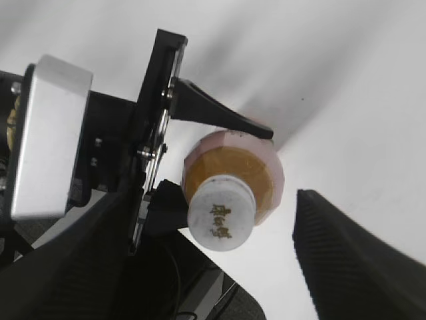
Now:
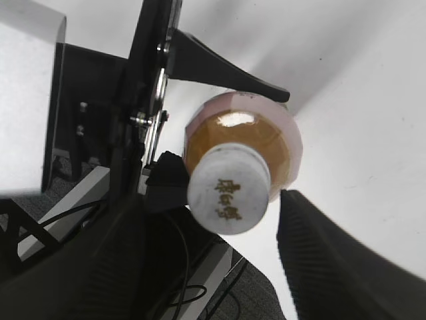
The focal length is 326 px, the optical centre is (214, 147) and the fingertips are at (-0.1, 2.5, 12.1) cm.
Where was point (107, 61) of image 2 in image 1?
[119, 104]
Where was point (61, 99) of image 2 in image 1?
[82, 137]
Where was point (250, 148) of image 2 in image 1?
[239, 179]
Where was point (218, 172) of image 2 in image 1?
[213, 199]
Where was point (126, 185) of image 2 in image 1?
[128, 209]
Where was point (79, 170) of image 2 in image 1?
[89, 195]
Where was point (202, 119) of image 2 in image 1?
[198, 154]
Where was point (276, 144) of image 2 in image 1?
[261, 176]
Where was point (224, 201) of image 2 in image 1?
[217, 222]
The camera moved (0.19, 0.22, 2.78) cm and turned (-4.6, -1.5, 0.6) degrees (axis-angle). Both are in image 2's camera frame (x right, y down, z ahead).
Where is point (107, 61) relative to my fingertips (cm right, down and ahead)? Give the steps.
Same point in image 1: (119, 104)
Lens distortion: small
Corrected for the turn = (119, 104) rotated by (4.6, 1.5, -0.6) degrees = (126, 78)
Disparity in x = 126 − 107 = 19 px
Pixels from centre = 126 − 214 = -88 px
Depth = (focal length × move right − pixels from centre × move ahead) ÷ disparity = (326 × 0.19 − (-88) × 2.78) ÷ 19 = (61.94 − (-244.64)) ÷ 19 = 306.58 ÷ 19 = 16.1 cm
Right of the camera = (x − centre x) × depth ÷ focal length = (107 − 214) × 16.1 ÷ 326 = -5.3 cm
Down from the camera = (y − centre y) × depth ÷ focal length = (61 − 147) × 16.1 ÷ 326 = -4.2 cm
From the fingertips = (right, down, depth) − fingertips = (-5.3, -4.2, 16.1) − (-0.1, 2.5, 12.1) = (-5.2, -6.7, 4.0) cm
Between the fingers? no
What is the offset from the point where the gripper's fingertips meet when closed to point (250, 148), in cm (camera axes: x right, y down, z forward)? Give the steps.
Same point in image 1: (239, 179)
Lens distortion: small
Corrected for the turn = (239, 179) rotated by (4.6, 1.5, -0.6) degrees = (248, 152)
Disparity in y = 152 − 148 = 4 px, too small to triangulate
Depth ≈ 12.0 cm
Right of the camera = (x − centre x) × depth ÷ focal length = (250 − 214) × 12.0 ÷ 326 = 1.3 cm
Down from the camera = (y − centre y) × depth ÷ focal length = (148 − 147) × 12.0 ÷ 326 = 0.0 cm
From the fingertips = (right, down, depth) − fingertips = (1.3, 0.0, 12.0) − (-0.1, 2.5, 12.1) = (1.4, -2.5, -0.1) cm
Between the fingers? no
